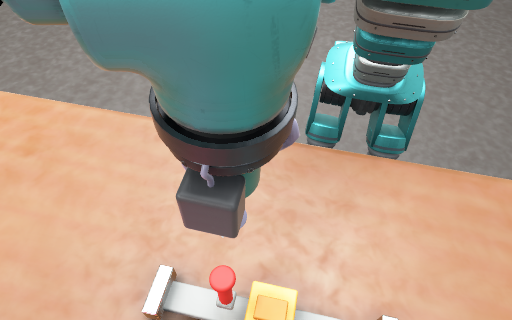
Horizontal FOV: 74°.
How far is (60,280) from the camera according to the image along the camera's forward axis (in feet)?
1.475

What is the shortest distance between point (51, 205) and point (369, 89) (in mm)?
703

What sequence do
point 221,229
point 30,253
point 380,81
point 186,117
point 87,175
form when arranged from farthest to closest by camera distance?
point 380,81 → point 87,175 → point 30,253 → point 221,229 → point 186,117

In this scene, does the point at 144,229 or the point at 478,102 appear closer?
the point at 144,229

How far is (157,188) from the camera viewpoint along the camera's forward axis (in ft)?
1.768

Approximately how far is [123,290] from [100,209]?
5.28 inches

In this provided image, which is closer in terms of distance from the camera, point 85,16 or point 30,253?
point 85,16

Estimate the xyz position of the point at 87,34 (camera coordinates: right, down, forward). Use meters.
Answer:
(-0.047, -0.035, 0.095)

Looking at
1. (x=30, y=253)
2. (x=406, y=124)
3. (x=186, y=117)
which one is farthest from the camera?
(x=406, y=124)

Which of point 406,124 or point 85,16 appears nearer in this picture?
point 85,16

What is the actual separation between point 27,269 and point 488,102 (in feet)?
7.779

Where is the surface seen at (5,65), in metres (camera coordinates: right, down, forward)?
(-1.599, -0.603, 2.176)

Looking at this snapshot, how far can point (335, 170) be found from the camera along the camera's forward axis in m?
0.566

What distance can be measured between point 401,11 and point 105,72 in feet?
6.530

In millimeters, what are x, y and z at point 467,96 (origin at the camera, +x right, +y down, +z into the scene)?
(1283, -385, 2069)

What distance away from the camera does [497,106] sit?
201.9cm

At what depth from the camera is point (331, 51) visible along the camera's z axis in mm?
897

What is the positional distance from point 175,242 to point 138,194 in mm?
105

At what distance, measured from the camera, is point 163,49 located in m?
0.101

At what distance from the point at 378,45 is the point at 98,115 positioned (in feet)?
1.832

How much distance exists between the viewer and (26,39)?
2351 mm

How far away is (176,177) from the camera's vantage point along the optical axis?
55.2cm

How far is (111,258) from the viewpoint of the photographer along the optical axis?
469mm
